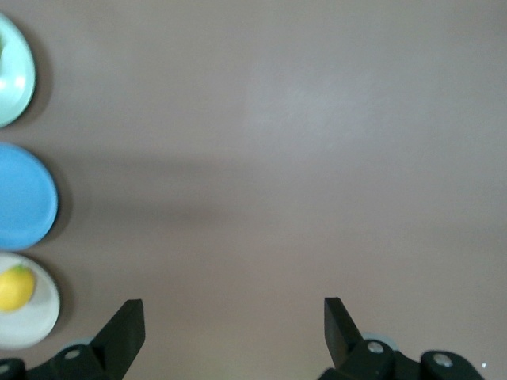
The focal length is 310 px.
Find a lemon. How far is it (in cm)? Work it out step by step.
Location: (18, 279)
Opposite edges: (17, 265), (17, 309)
Size in the image = 309 - 265 = 44 px
Real size: about 8.0 cm
Depth = focal length * real size / size in the image = 310 * 8.0 / 44 = 56.4 cm
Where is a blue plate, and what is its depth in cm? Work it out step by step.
Location: (28, 195)
Opposite edges: (28, 153), (28, 246)
Size in the image = 246 - 153 = 93 px
Real size: about 17.7 cm
Depth = focal length * real size / size in the image = 310 * 17.7 / 93 = 59.0 cm
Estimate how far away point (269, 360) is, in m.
0.656
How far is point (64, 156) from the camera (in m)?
0.571
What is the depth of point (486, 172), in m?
0.580
